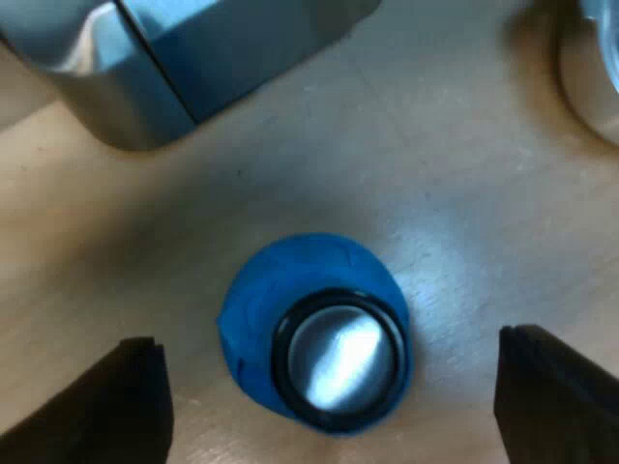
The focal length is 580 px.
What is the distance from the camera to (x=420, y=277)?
180 millimetres

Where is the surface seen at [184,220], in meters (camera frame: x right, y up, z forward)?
(-0.040, 0.008, 0.176)

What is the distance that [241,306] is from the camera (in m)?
0.154

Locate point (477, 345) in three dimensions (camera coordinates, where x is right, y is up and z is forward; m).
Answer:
(0.049, -0.030, 0.179)

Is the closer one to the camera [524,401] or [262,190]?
[524,401]

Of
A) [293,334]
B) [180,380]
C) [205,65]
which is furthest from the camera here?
[180,380]

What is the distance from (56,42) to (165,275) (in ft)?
0.238

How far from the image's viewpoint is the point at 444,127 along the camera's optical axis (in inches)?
7.25

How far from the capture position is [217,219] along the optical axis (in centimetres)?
17.7

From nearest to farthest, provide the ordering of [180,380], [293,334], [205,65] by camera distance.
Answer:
[293,334], [205,65], [180,380]

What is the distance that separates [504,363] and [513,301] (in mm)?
69

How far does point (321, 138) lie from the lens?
7.12 inches

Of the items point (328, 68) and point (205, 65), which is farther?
point (328, 68)

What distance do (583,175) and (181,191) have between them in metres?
0.125

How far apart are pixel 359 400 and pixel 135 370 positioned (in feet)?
0.128

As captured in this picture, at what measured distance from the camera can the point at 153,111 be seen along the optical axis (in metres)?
0.144

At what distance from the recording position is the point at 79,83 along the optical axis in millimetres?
129

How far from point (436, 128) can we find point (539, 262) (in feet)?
0.172

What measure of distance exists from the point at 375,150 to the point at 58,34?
0.308 ft

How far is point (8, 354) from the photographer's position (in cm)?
16.9

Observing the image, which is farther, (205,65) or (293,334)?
(205,65)

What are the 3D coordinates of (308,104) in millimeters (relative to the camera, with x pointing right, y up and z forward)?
(-3, 44, 181)

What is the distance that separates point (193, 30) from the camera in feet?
0.425
